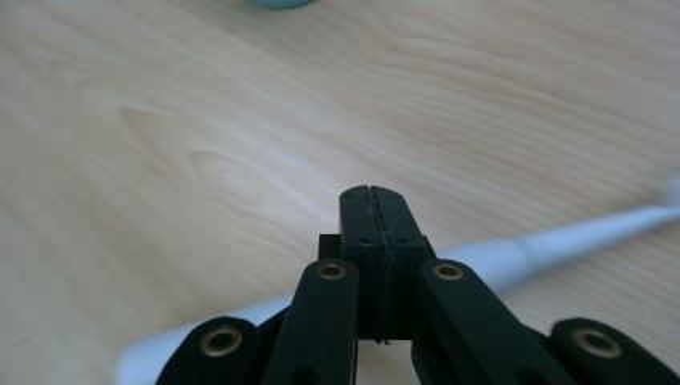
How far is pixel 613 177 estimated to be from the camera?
0.150 meters

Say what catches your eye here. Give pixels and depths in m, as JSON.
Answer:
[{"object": "toothbrush", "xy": [562, 241], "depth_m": 0.142}]

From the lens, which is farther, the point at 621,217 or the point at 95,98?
the point at 95,98

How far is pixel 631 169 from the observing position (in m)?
0.150

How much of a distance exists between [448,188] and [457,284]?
3.70 inches

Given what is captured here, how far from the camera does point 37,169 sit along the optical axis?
186 mm

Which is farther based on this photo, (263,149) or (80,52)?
(80,52)

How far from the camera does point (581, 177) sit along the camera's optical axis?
0.498 feet

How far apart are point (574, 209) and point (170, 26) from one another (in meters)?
0.245

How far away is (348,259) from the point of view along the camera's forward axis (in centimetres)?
7.9

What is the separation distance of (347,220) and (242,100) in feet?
0.421

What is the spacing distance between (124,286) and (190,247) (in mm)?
33

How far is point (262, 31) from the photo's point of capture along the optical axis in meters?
0.207

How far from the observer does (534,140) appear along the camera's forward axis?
161mm

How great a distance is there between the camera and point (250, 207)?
163 millimetres

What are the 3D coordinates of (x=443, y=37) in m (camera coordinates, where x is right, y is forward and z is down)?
(0.057, 0.190, -0.085)

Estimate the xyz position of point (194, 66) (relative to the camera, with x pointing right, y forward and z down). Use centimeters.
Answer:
(-8.4, 20.2, -7.4)

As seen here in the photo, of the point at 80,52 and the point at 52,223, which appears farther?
the point at 80,52
